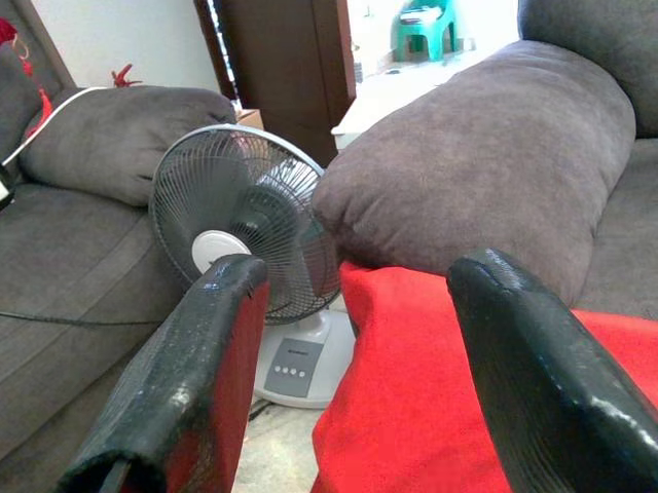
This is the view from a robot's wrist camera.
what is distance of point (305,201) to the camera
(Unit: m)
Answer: 0.615
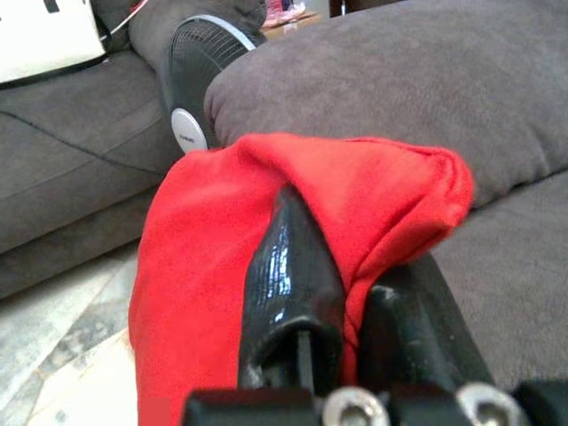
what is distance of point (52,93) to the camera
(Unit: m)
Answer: 0.787
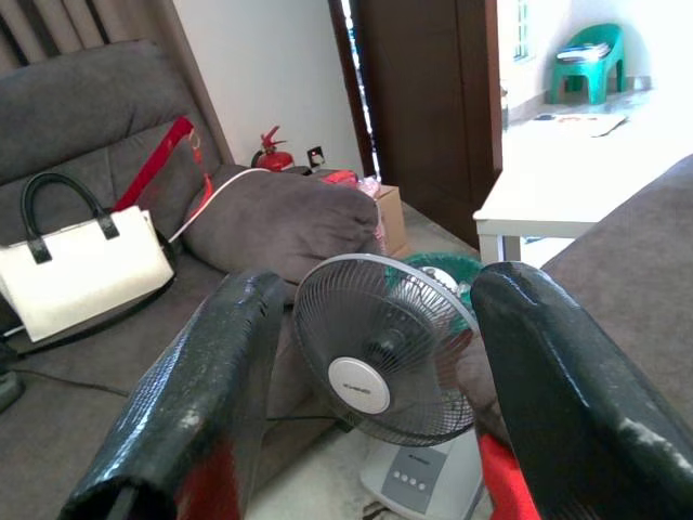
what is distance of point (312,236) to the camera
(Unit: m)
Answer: 0.793
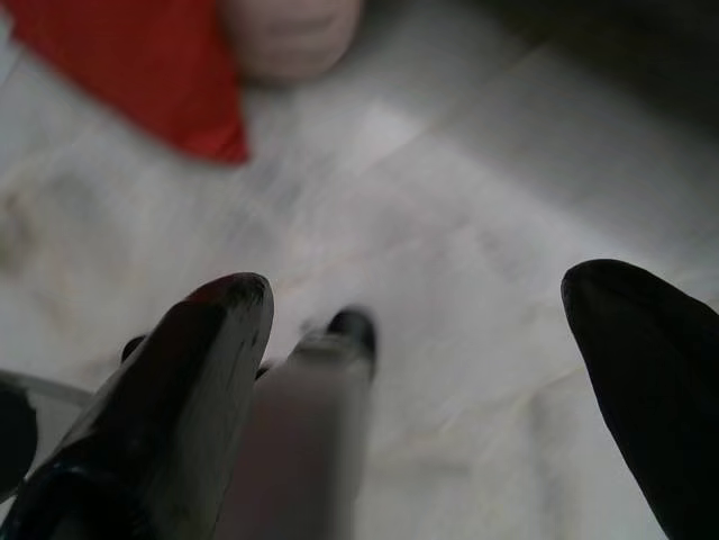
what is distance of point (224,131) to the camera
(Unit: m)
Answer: 0.591
